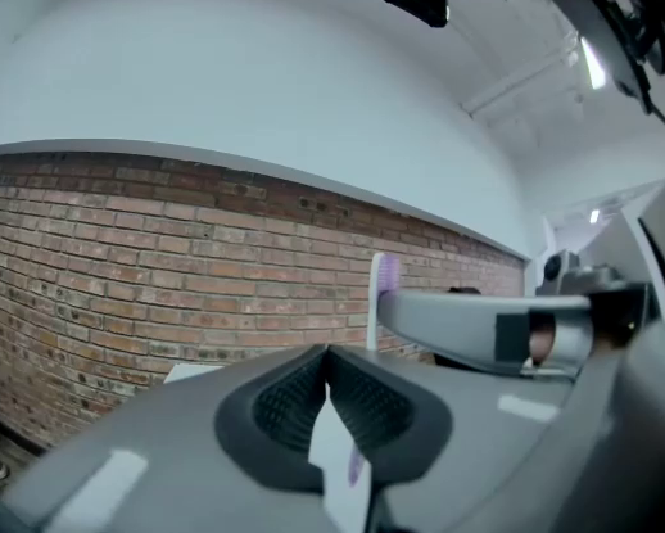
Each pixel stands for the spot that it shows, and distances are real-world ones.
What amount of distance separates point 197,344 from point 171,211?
0.435m

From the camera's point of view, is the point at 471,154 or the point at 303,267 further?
the point at 471,154

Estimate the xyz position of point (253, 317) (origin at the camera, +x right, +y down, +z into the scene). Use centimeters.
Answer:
(-25.6, 17.2, 59.8)

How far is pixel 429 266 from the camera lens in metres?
1.012

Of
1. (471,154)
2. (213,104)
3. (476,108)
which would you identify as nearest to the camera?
(213,104)

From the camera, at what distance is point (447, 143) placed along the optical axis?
3.453 feet

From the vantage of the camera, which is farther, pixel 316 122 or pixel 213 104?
pixel 316 122

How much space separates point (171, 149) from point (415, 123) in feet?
3.856

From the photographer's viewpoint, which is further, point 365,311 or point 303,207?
point 365,311

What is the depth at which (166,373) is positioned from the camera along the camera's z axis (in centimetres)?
45.2

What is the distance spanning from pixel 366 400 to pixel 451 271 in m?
1.259

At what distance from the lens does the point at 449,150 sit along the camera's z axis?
105.0 cm

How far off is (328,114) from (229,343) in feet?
2.958

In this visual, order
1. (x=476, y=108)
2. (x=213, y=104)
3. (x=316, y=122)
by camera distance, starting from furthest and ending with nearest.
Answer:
(x=476, y=108) > (x=316, y=122) > (x=213, y=104)

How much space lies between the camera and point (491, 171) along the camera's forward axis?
1431 millimetres

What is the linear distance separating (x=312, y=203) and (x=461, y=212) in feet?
2.944

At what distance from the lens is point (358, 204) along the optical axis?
81.6cm

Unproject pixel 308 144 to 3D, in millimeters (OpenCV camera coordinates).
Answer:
(-77, -415, 579)

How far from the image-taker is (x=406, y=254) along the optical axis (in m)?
0.931

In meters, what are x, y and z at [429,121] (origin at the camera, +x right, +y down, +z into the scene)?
(0.640, -0.913, 0.981)

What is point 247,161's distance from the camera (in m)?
0.504

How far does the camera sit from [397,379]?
7.3 cm

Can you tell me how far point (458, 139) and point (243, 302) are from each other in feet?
5.772
